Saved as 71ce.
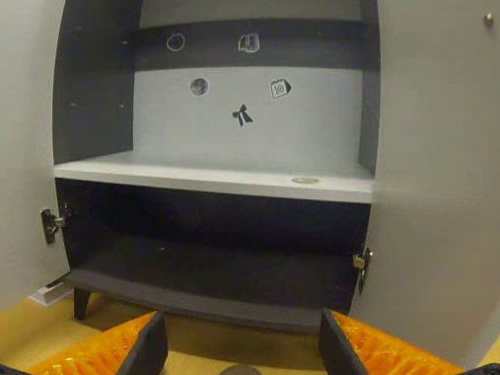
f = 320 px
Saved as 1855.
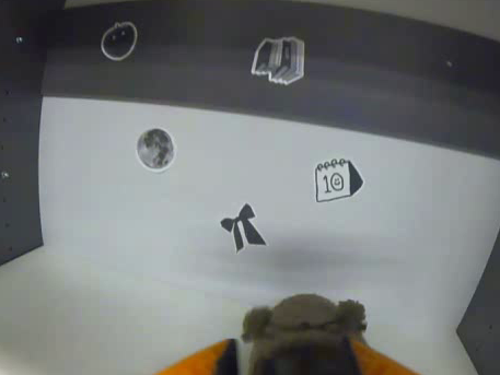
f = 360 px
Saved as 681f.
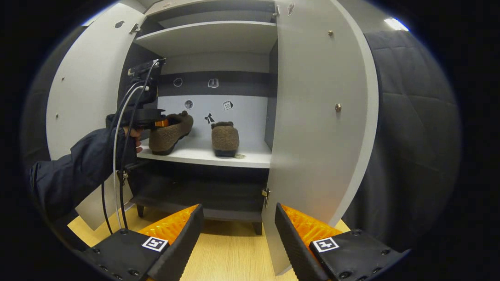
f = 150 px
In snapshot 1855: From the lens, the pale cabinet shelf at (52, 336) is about 0.25 m away.
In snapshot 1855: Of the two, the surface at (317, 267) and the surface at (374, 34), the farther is the surface at (317, 267).
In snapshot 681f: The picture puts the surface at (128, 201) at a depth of 0.34 m.
